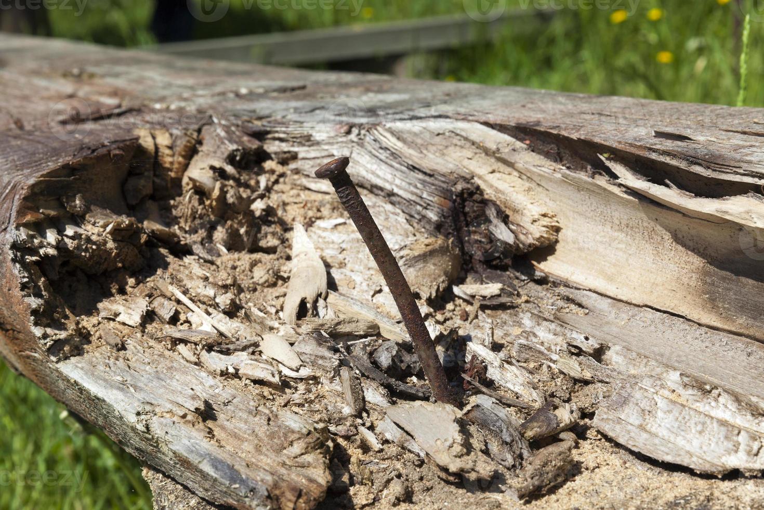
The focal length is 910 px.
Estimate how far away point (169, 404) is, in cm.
24.2
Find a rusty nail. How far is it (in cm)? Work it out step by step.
Position in the image: (389, 275)
Opposite edges: (334, 160), (453, 403)
Apparent size = √((453 − 334)² + (403 − 160)²) = 271 px
Actual size ≈ 7.4 cm
Depth = focal length × actual size ÷ apparent size = 910 × 7.4 ÷ 271 = 24.8 cm
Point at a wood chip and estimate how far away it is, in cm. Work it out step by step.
Position in the image: (303, 276)
Opposite edges: (295, 322), (304, 228)
Apparent size = √((304 − 295)² + (322 − 228)²) = 94 px
Actual size ≈ 3.0 cm
Depth = focal length × actual size ÷ apparent size = 910 × 3.0 ÷ 94 = 29.0 cm
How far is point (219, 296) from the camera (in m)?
0.278
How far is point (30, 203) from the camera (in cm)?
26.7
